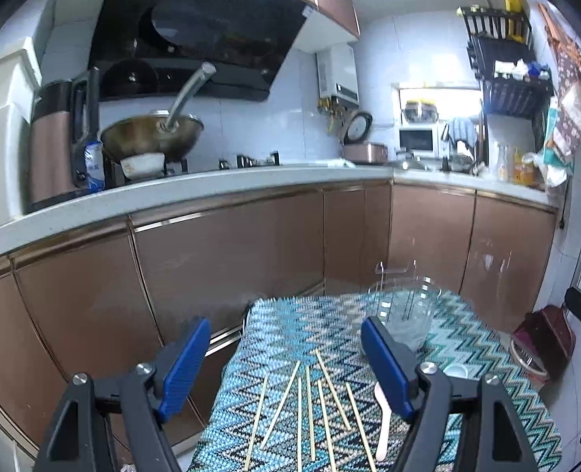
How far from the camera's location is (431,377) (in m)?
0.067

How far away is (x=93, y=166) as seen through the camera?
48.8 centimetres

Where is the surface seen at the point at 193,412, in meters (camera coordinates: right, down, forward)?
(-0.271, 0.486, 0.505)

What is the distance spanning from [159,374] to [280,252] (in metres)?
0.592

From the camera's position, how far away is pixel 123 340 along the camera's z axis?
371 mm

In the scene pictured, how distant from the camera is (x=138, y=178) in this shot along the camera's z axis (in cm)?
46.5

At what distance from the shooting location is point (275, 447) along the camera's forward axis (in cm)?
23.7

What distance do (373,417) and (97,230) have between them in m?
0.541

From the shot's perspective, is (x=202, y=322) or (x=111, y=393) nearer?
(x=111, y=393)

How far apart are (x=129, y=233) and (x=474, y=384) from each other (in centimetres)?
48.0

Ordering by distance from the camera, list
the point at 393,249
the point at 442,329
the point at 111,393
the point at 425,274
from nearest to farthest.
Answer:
the point at 111,393, the point at 442,329, the point at 425,274, the point at 393,249

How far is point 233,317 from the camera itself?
578 mm

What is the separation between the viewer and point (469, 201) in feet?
2.917

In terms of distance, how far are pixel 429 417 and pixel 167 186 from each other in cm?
47.2

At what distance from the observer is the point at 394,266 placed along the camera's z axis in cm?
124.8

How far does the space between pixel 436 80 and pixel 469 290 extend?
4.738ft

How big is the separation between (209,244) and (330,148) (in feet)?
4.581

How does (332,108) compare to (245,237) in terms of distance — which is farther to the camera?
(332,108)

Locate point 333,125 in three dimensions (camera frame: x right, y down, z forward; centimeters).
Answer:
(31.3, -80.7, 161.2)

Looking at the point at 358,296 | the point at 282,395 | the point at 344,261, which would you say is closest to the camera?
the point at 282,395

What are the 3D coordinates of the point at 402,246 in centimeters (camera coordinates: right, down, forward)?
(59.3, 4.8, 119.4)

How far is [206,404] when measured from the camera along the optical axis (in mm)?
531
